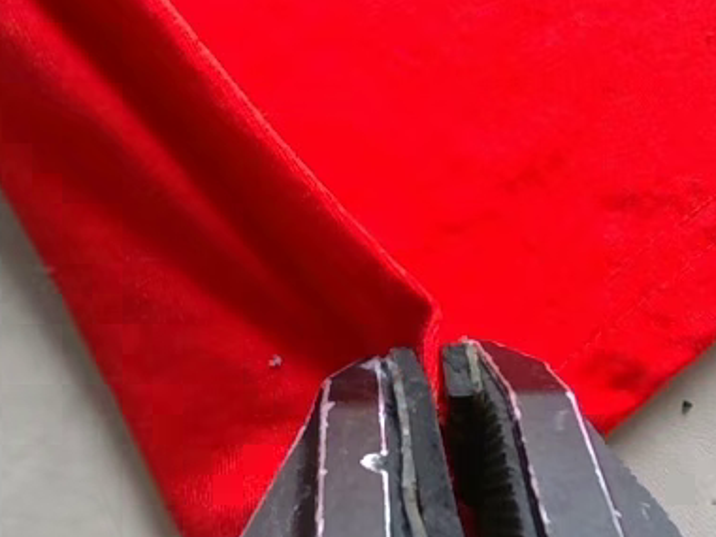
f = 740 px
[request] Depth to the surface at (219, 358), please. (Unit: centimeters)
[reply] From where the picture was taken, the surface at (219, 358) is about 10.7 cm away.
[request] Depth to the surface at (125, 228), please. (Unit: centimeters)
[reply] From where the picture was taken, the surface at (125, 228) is about 11.1 cm away.
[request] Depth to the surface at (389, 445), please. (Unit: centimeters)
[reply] From where the picture was taken, the surface at (389, 445) is about 7.1 cm away.
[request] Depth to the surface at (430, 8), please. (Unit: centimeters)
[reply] From where the picture was taken, the surface at (430, 8) is about 12.6 cm away.
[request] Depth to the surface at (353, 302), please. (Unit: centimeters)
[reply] From where the picture was taken, the surface at (353, 302) is about 10.8 cm away.
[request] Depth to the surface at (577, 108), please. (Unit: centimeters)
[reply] From where the picture was taken, the surface at (577, 108) is about 12.3 cm away.
